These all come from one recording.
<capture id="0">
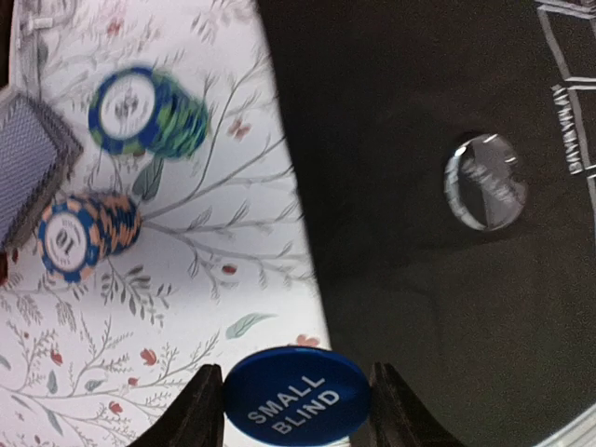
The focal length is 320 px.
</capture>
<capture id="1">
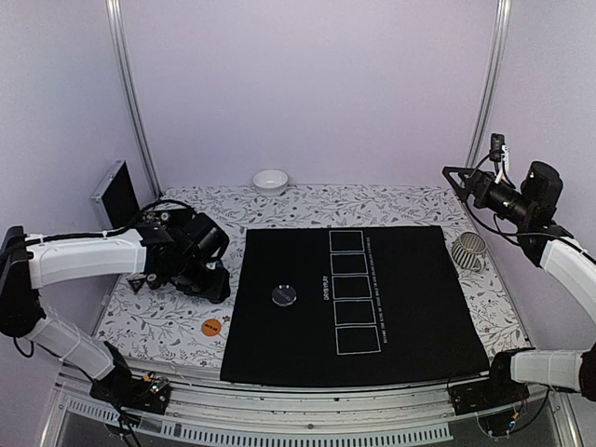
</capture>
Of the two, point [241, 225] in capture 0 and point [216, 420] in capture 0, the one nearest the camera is point [216, 420] in capture 0.
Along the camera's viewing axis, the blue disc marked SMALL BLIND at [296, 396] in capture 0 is 7.9 centimeters out.
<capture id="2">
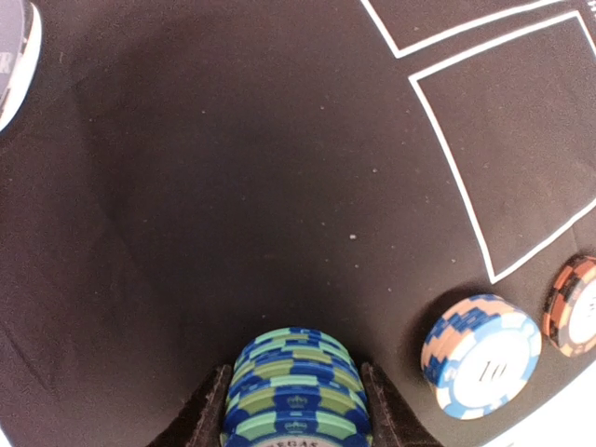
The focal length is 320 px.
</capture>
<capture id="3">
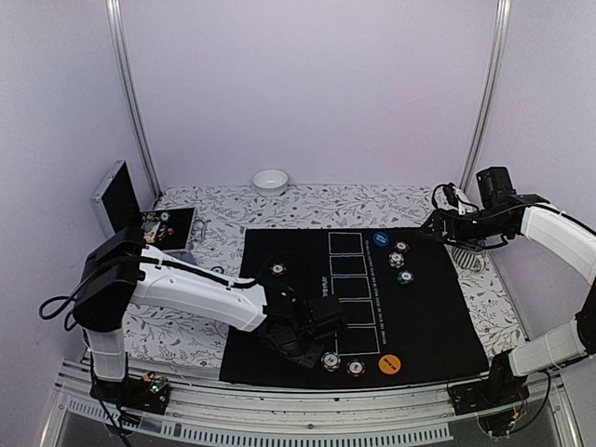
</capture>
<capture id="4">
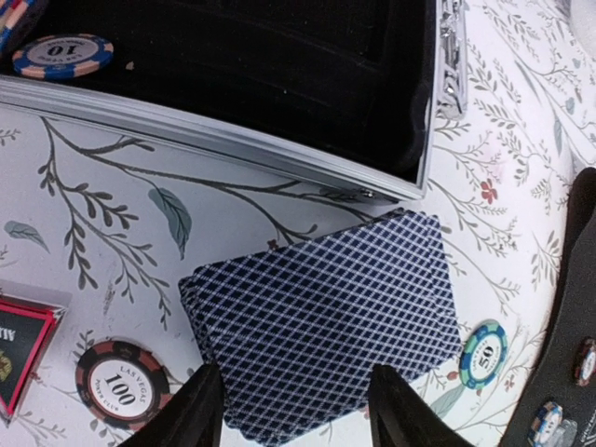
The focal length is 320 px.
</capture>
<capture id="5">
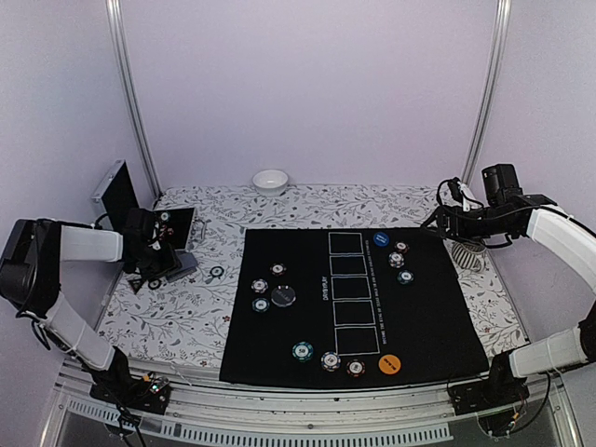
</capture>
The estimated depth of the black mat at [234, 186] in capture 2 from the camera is 8.3 centimeters.
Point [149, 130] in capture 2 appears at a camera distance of 8.0 centimeters.
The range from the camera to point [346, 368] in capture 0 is 7.5 centimeters.
